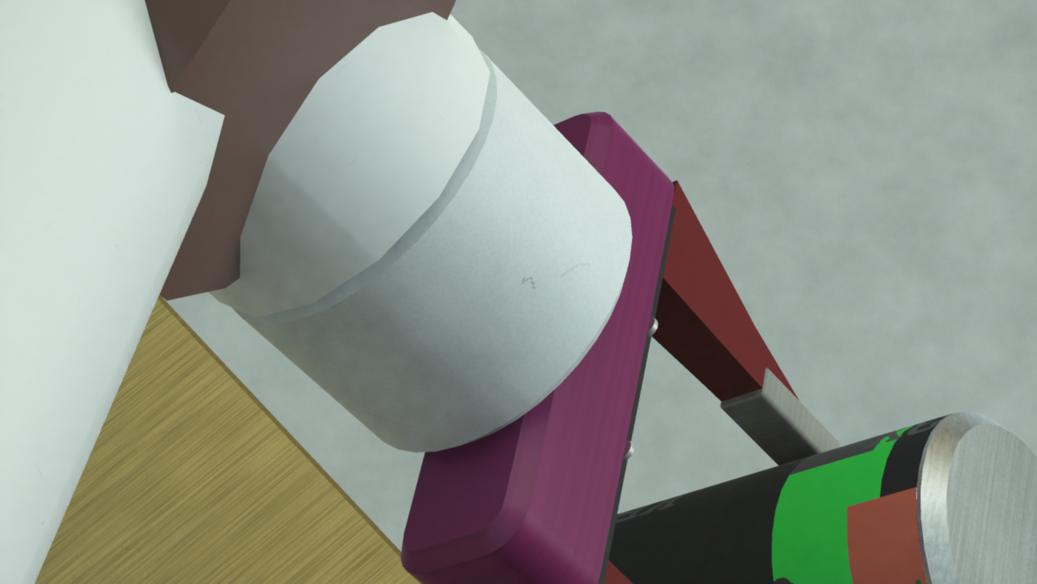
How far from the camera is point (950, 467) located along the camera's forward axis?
523 millimetres

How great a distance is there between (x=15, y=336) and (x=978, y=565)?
25.5 cm

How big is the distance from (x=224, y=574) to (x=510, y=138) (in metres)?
0.360

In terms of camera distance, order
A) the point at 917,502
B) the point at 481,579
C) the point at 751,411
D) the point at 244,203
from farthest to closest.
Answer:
the point at 751,411 → the point at 917,502 → the point at 481,579 → the point at 244,203

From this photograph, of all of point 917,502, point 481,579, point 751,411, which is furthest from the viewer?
point 751,411

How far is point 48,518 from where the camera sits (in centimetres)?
34.2

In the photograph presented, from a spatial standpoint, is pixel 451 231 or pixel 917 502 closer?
pixel 451 231

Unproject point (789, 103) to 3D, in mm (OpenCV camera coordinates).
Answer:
(196, -136, 1742)

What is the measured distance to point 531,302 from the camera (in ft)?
1.524

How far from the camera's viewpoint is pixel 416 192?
1.462 ft

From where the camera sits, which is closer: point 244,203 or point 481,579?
point 244,203

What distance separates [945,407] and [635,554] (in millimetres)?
1105

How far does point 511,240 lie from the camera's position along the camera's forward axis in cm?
46.0

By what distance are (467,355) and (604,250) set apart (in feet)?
0.119

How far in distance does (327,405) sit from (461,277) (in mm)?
1191

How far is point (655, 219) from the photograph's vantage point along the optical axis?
533 millimetres

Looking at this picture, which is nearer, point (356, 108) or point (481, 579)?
point (356, 108)

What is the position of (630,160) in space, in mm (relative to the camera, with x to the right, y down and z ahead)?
(25, -29, 532)

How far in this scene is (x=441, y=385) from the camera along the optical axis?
46.8cm

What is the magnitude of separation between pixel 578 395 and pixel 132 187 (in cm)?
14.4

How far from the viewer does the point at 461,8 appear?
5.829 ft

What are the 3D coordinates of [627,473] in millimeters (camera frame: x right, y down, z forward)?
(73, 122, 1617)

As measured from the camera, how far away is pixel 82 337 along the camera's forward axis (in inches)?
13.88
